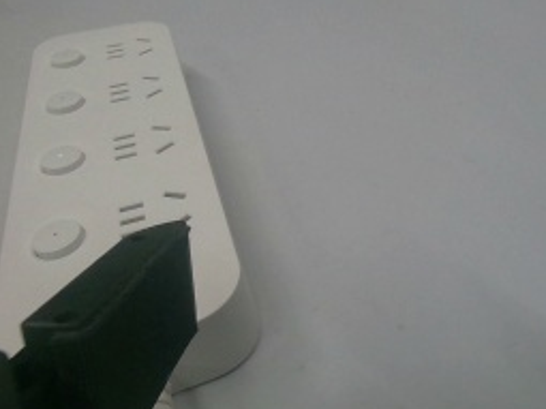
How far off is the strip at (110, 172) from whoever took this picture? Approx. 0.177 metres
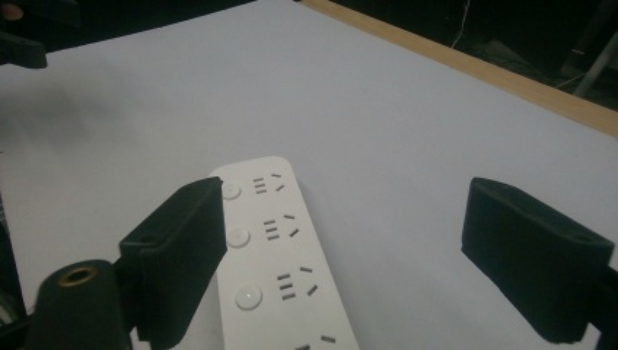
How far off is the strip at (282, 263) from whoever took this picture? Approx. 0.200 metres
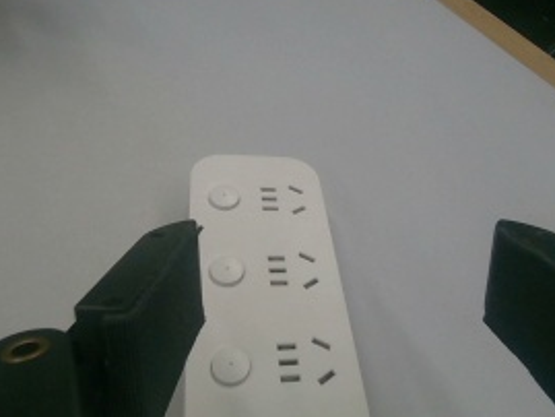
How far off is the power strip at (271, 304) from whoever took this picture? Approx. 0.188 metres
